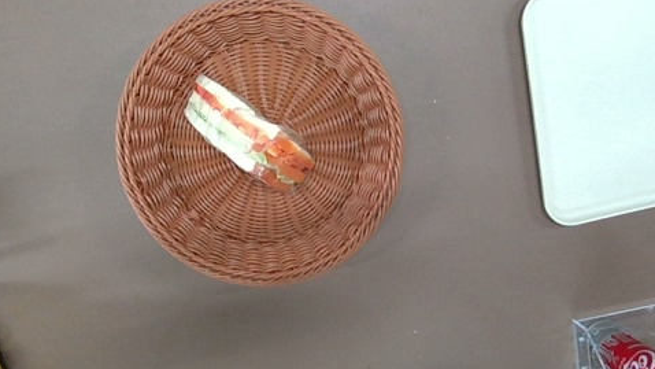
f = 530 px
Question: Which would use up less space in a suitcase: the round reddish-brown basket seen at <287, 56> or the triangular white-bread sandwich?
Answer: the triangular white-bread sandwich

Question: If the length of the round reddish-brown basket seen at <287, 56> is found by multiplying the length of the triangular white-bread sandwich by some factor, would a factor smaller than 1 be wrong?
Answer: yes

